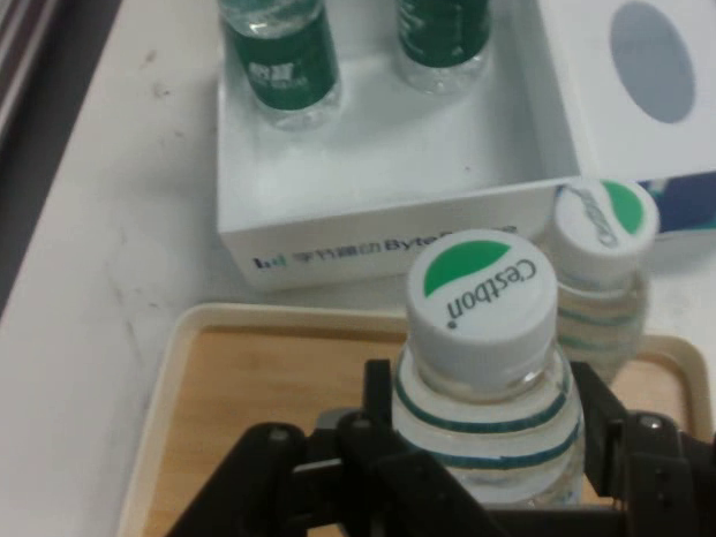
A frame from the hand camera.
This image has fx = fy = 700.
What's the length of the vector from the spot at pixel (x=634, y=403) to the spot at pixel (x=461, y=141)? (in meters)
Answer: 0.197m
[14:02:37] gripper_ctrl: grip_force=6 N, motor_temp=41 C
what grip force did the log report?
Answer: 6 N
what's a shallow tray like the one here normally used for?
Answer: It's normally used for holding or carrying small items together.
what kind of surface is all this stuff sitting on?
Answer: a white, scuffed tabletop
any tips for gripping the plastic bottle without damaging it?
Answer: Use a light, even grip around the body, since thin plastic dents easily if squeezed hard.
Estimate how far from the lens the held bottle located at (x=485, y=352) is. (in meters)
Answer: 0.140m
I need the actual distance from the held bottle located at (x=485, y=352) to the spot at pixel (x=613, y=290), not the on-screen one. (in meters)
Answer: 0.110m
